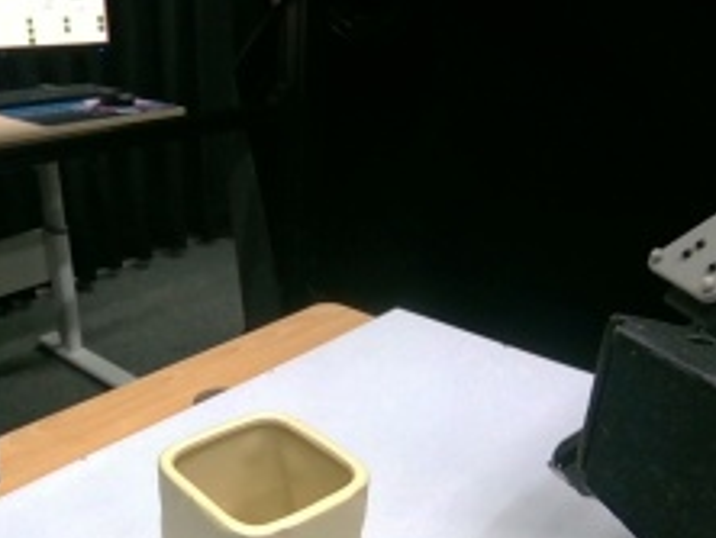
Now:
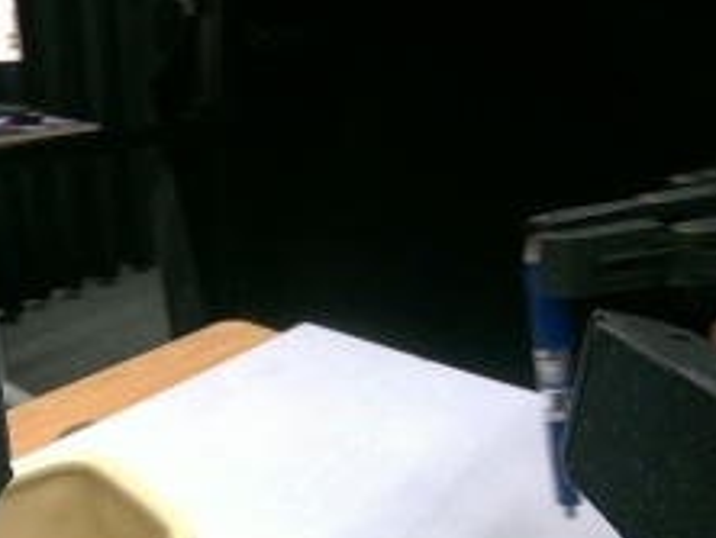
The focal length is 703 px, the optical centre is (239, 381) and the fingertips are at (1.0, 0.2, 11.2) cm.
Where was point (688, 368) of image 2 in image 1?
[713, 375]
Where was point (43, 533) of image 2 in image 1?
[240, 469]
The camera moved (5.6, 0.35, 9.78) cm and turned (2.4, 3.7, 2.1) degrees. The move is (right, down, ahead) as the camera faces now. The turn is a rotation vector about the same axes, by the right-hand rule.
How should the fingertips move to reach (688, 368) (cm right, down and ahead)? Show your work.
Same point in image 1: (713, 375)
Lens distortion: too large to triangulate
Depth by eye ≈ 8.3 cm
Right of the camera = (x − centre x) × depth ÷ focal length = (688 − 239) × 8.3 ÷ 703 = 5.3 cm
Down from the camera = (y − centre y) × depth ÷ focal length = (368 − 381) × 8.3 ÷ 703 = -0.2 cm
From the fingertips = (right, down, depth) − fingertips = (5.3, -0.2, 8.3) − (1.0, 0.2, 11.2) = (4.3, -0.4, -2.9) cm
Between the fingers? maybe
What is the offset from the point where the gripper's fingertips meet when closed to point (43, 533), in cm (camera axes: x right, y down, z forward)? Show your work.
Same point in image 1: (240, 469)
Lens distortion: small
Without the rotation = (240, 469) rotated by (-2.4, -3.7, -2.1) degrees = (198, 500)
Disparity in x = 198 − 43 = 155 px
Pixels from centre = 198 − 239 = -41 px
Depth = (focal length × move right − pixels from centre × move ahead) ÷ disparity = (703 × 5.6 − (-41) × 9.78) ÷ 155 = (3936.8 − (-400.98)) ÷ 155 = 4337.78 ÷ 155 = 28.0 cm
Right of the camera = (x − centre x) × depth ÷ focal length = (43 − 239) × 28.0 ÷ 703 = -7.8 cm
Down from the camera = (y − centre y) × depth ÷ focal length = (533 − 381) × 28.0 ÷ 703 = 6.1 cm
From the fingertips = (right, down, depth) − fingertips = (-7.8, 6.1, 28.0) − (1.0, 0.2, 11.2) = (-8.8, 5.9, 16.8) cm
Between the fingers? no
